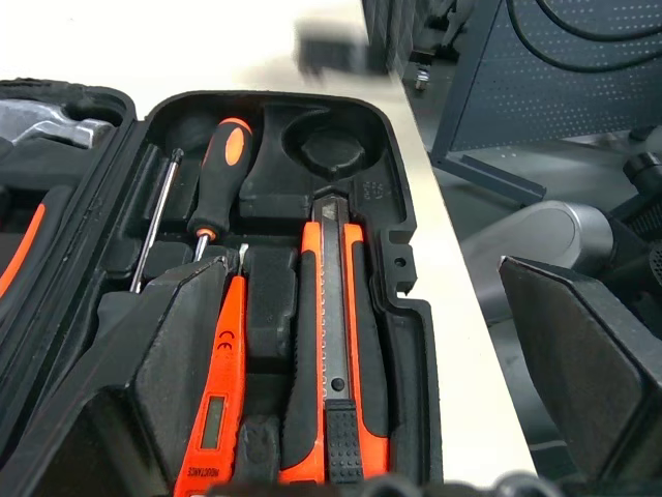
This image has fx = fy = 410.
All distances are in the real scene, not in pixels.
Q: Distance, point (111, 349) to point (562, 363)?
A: 0.080 metres
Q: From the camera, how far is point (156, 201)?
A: 0.200 metres
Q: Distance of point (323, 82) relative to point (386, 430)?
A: 0.227 metres
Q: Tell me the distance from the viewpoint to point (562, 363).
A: 0.077 metres
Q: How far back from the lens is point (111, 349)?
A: 0.062 metres
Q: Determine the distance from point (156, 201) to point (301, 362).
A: 0.111 metres
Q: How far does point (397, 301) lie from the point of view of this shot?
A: 0.161 metres
